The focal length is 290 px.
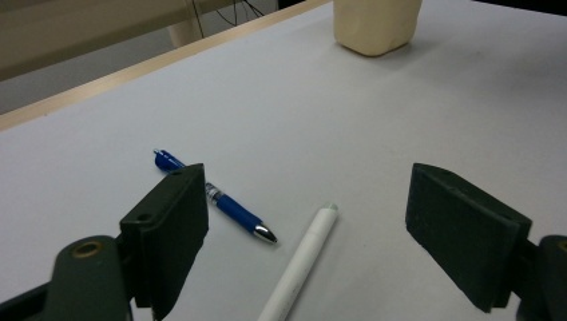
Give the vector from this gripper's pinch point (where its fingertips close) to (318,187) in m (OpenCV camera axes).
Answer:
(0.018, 0.014, 0.114)

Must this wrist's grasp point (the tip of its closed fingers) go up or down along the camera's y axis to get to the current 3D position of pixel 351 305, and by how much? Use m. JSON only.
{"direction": "down", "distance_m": 0.075}

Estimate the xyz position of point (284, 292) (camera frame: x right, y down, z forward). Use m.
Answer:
(0.000, 0.075, 0.166)

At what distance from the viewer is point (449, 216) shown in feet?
0.265

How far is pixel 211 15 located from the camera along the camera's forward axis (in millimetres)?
2191

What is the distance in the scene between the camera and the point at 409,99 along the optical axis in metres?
0.296

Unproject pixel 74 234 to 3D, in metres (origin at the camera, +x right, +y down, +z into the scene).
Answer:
(-0.158, 0.056, 0.218)

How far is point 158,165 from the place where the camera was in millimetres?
255

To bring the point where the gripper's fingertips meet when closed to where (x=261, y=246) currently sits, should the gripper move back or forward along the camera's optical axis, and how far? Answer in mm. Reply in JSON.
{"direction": "forward", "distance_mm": 83}

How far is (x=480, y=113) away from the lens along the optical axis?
27.1cm

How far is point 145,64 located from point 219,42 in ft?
0.418

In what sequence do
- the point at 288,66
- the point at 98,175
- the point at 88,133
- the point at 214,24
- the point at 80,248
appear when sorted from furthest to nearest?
1. the point at 214,24
2. the point at 288,66
3. the point at 88,133
4. the point at 98,175
5. the point at 80,248

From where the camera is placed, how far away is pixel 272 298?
164mm

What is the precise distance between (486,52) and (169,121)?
37.9 cm

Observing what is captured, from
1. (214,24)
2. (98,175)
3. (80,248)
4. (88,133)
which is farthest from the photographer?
(214,24)

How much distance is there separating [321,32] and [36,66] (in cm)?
147.9

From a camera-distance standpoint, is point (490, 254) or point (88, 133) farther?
point (88, 133)

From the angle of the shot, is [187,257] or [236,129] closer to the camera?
[187,257]

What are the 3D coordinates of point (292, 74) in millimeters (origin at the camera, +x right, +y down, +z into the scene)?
(11, -106, 355)

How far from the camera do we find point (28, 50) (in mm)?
1252

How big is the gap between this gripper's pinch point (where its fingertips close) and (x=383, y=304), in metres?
0.101

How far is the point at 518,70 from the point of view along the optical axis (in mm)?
314

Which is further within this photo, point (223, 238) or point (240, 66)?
point (240, 66)

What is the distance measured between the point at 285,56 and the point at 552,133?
29.2 centimetres

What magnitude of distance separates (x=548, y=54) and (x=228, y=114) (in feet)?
1.217

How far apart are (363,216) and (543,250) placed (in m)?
0.146

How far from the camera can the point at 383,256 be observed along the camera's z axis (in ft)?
0.603
